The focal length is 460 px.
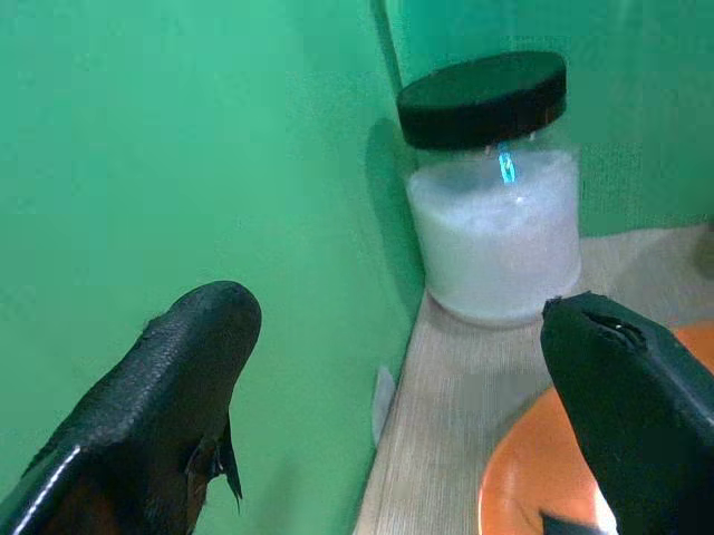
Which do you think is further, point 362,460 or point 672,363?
point 362,460

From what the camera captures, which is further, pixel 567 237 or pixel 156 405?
pixel 567 237

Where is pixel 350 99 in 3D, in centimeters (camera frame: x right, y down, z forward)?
(-0.5, -9.8, 26.5)

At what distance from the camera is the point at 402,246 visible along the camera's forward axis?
32.0 centimetres

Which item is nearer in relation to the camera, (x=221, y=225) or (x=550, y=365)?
(x=550, y=365)

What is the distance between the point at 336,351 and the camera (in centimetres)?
22.9

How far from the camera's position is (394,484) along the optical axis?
0.810ft

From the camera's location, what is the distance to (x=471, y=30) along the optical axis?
304mm

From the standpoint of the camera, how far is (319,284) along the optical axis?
8.66 inches

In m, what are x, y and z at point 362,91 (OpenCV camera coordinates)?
(0.001, -0.108, 0.279)

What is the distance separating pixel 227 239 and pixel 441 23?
0.762 feet

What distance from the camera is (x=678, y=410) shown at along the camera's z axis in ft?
0.20

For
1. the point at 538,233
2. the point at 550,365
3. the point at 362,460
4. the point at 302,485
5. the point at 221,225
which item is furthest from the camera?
the point at 538,233

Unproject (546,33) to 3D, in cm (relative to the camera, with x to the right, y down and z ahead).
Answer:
(12.2, -15.3, 29.5)

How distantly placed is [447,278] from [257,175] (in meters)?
0.17

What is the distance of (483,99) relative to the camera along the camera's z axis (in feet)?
0.79

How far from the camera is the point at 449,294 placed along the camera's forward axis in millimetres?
322

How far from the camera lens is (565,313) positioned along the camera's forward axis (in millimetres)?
93

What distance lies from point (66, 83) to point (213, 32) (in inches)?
2.63

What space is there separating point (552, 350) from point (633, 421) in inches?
1.02

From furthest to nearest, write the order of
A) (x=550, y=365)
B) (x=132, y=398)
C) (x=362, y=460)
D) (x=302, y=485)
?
(x=362, y=460)
(x=302, y=485)
(x=550, y=365)
(x=132, y=398)

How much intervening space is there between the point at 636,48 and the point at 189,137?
28.7cm

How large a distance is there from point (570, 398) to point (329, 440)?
0.501 ft
